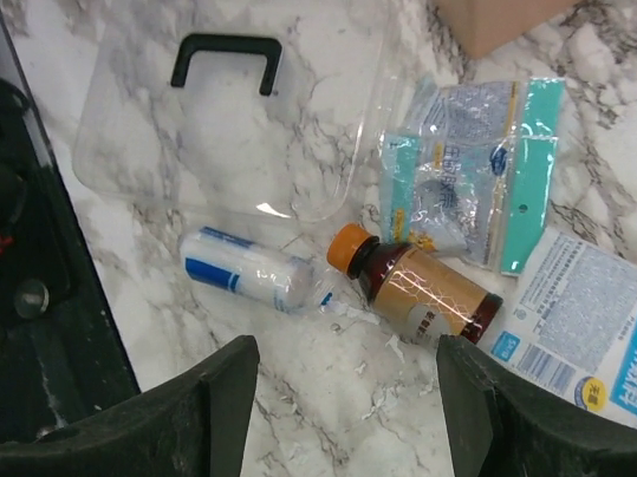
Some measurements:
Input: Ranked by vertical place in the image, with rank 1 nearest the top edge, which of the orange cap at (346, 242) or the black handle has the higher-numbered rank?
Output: the orange cap
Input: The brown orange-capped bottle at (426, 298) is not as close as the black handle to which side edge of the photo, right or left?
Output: left
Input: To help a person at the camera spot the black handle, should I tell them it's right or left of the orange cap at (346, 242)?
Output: left
